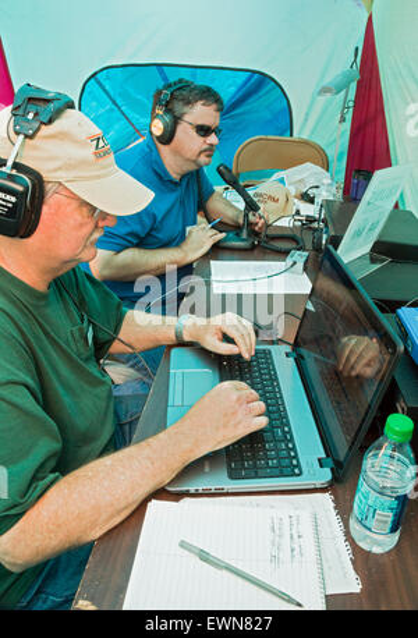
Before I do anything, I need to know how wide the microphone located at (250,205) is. 5.7 inches
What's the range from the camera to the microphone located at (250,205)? 59.0 inches
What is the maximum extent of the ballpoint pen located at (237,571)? 6.0 inches
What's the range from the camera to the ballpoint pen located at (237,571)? 22.7 inches
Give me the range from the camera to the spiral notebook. 23.9 inches
